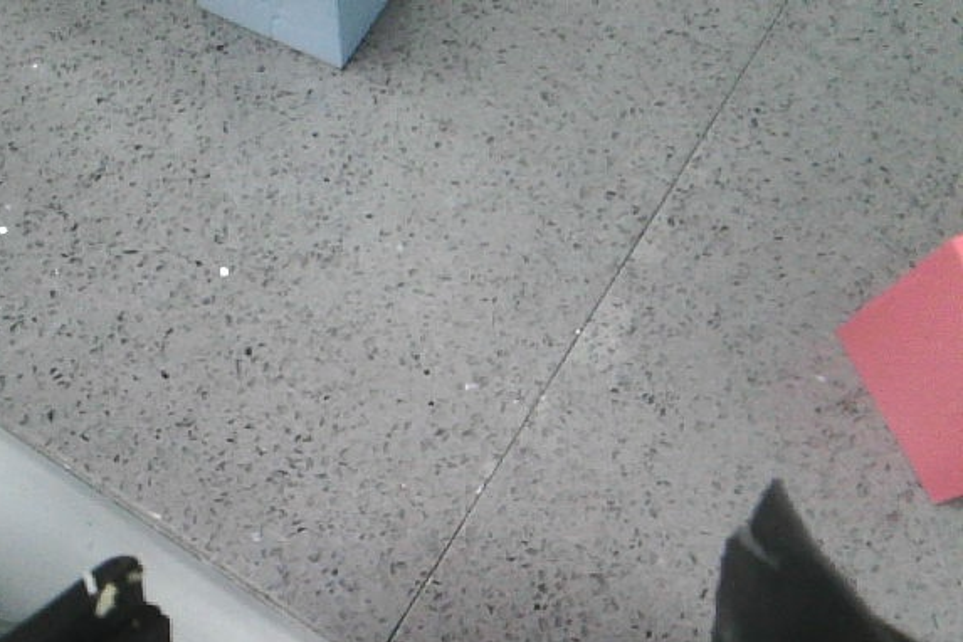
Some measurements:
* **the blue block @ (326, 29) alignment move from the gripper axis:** Left: 34 mm; up: 86 mm.
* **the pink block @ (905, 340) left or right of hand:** Right.
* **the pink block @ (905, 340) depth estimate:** 242 mm.
